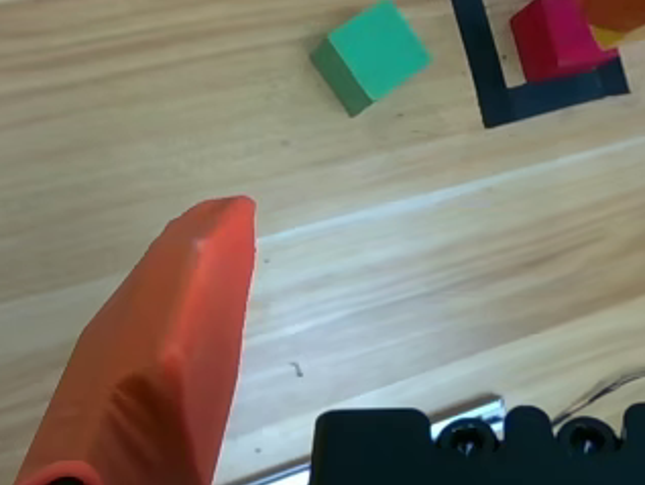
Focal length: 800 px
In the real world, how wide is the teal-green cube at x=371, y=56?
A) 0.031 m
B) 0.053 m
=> B
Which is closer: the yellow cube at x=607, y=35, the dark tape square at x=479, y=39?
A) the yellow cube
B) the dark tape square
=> A
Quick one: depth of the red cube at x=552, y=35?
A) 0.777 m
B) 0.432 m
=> B
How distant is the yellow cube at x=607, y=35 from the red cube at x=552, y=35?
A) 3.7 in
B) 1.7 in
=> B
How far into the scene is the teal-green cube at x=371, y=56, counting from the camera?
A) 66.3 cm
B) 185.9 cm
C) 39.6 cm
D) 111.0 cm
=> C
